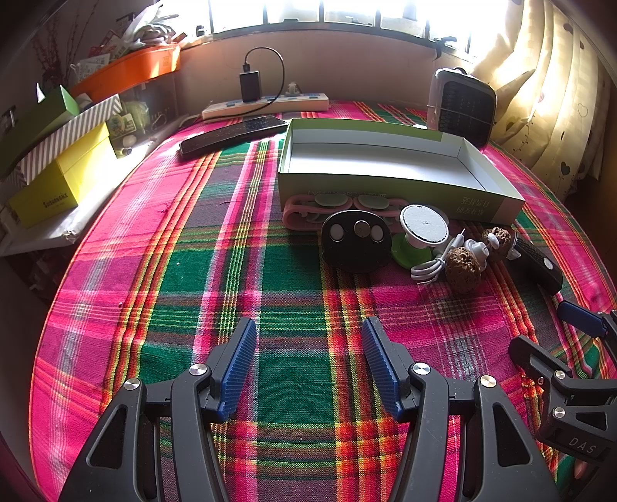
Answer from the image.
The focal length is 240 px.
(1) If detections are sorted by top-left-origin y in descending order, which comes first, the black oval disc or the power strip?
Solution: the black oval disc
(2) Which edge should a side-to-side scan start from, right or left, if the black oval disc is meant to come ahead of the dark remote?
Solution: right
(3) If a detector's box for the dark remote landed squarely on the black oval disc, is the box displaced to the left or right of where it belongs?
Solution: right
